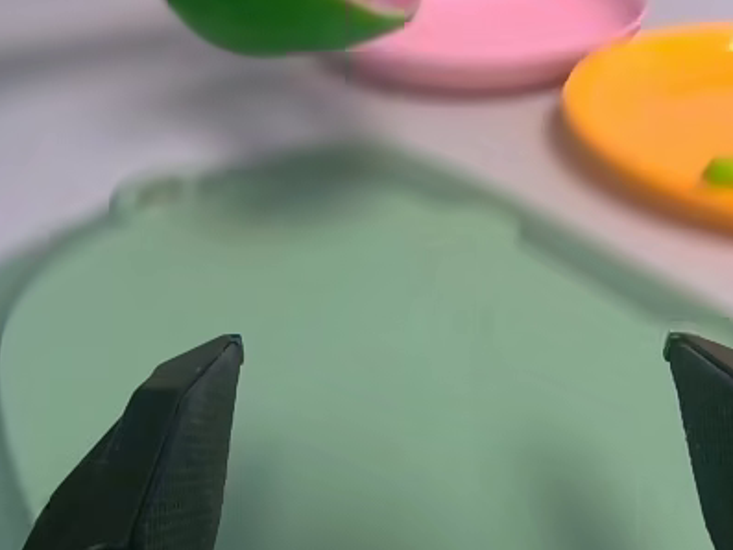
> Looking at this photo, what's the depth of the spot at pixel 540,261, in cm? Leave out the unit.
25
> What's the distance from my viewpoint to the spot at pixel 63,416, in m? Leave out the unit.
0.21
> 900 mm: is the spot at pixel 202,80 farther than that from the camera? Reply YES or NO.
NO.
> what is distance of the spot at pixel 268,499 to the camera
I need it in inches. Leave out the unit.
7
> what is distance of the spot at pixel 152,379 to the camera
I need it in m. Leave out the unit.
0.11
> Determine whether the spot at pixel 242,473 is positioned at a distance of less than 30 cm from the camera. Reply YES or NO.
YES.
